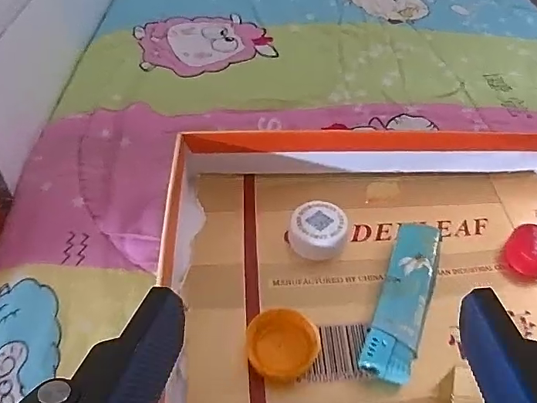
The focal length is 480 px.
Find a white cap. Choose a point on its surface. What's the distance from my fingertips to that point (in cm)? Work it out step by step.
Where the fingertips would meet: pixel (324, 293), depth ~ 13.1 cm
White cap: pixel (317, 229), depth ~ 23.0 cm
Ahead = object depth - fingertip depth = 23.0 - 13.1 = 9.9 cm
Right of the fingertips ~ -0.4 cm
Down from the fingertips ~ -0.5 cm
Straight-line distance = sqrt(ahead**2 + right**2 + down**2) = sqrt(9.9**2 + (-0.4)**2 + (-0.5)**2) = 9.9 cm
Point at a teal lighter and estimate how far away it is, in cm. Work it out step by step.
Position in the image: (404, 305)
Opposite edges: (378, 294), (426, 309)
Apparent span = sqrt((426 - 378)**2 + (309 - 294)**2) = 50 px
True span ~ 2.2 cm
Distance from the camera = focal length * true span / apparent span = 480 * 2.2 / 50 = 21.1 cm
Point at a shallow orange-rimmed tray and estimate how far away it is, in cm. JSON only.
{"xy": [173, 228], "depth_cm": 20.8}
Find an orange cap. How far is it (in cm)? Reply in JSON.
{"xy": [282, 343], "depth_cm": 18.7}
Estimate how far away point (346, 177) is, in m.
0.276
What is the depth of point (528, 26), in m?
0.485
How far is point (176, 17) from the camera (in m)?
0.415
